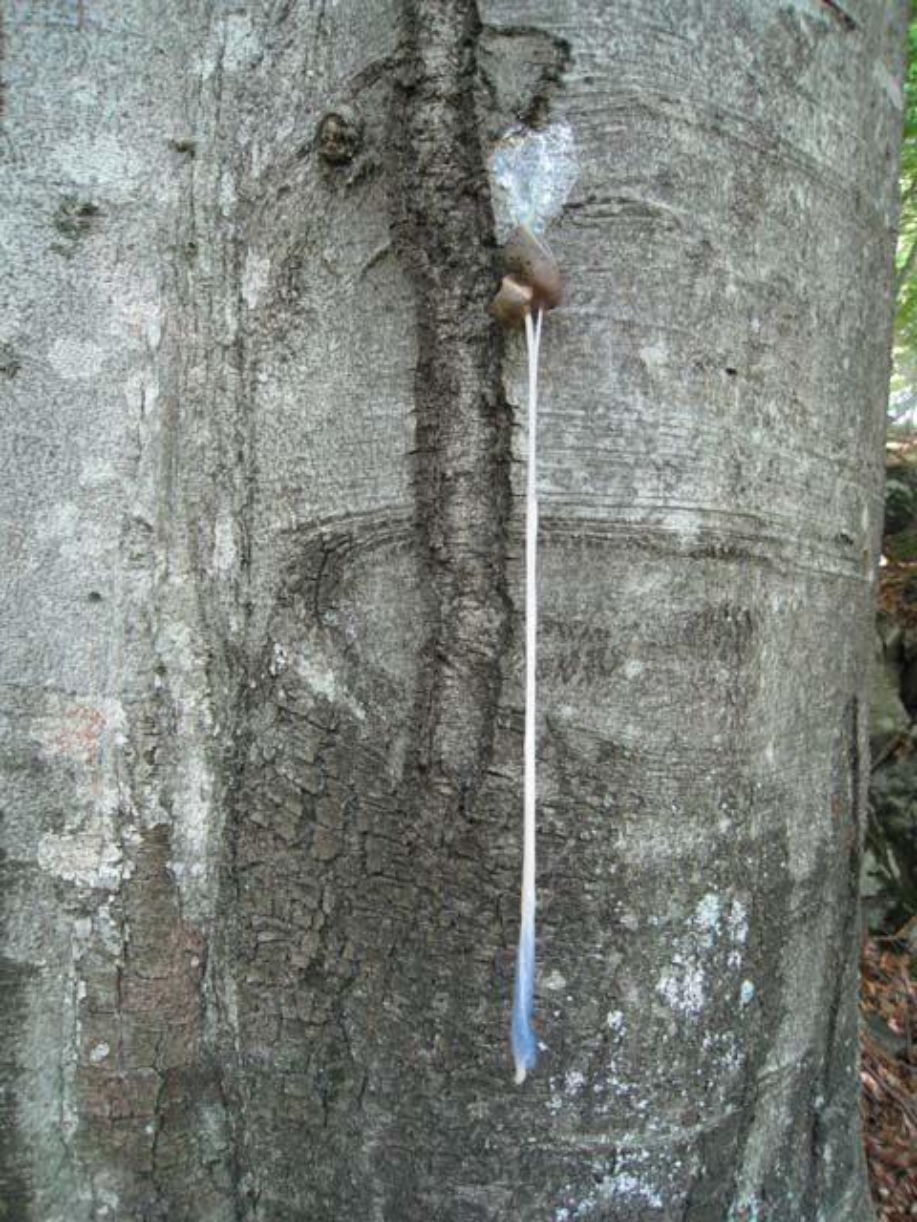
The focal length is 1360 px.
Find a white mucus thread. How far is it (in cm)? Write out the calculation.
Pixel: (530, 739)
Opposite edges: (524, 1077), (535, 316)
Span in pixels = √((535 - 524)² + (1077 - 316)²) = 761 px
Real span ≈ 32.0 cm
Depth = focal length × real span / span in pixels = 1360 × 32.0 / 761 = 57.2 cm
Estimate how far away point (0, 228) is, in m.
0.641
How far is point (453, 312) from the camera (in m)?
0.606
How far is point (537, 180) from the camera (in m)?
0.591
